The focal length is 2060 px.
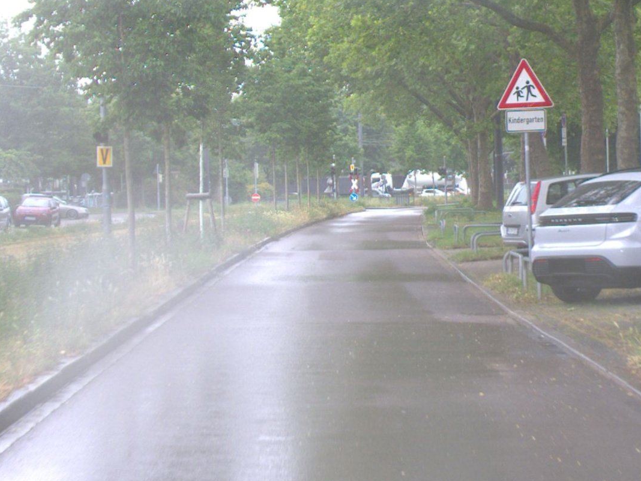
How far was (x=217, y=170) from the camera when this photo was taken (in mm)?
46641

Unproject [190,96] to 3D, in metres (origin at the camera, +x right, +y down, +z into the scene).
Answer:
(-2.39, -2.64, 37.90)

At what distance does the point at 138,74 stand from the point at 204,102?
6962 mm

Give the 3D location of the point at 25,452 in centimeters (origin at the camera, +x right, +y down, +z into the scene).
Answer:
(-172, 123, 1208)

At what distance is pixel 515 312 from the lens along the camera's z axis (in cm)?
2567

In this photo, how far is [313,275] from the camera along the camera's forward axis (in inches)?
1209

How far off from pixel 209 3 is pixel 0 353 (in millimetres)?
15879

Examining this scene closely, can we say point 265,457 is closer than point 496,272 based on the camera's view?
Yes

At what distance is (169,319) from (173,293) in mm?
3234

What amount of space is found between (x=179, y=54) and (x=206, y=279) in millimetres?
3866

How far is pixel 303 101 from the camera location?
74.5 metres

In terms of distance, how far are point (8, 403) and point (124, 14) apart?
1872 cm

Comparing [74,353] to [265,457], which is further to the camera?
[74,353]

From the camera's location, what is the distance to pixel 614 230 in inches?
959

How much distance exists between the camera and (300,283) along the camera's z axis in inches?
1204

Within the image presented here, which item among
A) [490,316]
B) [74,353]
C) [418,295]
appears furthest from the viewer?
[418,295]

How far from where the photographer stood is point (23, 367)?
1535 cm

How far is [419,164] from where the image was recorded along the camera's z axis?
30.7m

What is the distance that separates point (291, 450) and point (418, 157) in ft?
61.6

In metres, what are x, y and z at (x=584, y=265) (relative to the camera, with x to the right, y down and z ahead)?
(3.19, 0.30, 24.80)

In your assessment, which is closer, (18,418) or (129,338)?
(18,418)

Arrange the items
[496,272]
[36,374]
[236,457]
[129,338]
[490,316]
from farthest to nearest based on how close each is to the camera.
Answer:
[496,272] > [490,316] > [129,338] > [36,374] > [236,457]

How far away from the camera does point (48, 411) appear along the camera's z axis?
14103mm
